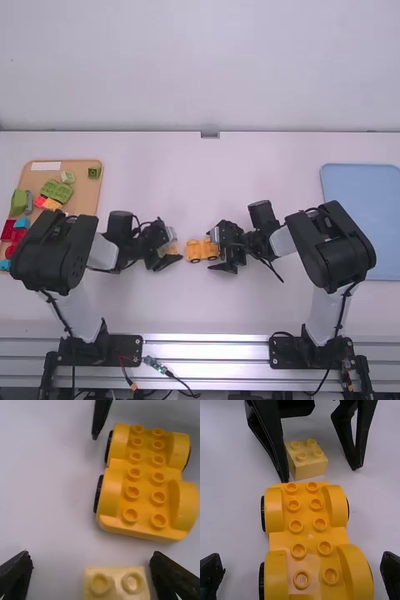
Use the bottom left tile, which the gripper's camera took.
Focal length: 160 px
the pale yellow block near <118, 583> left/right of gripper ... right
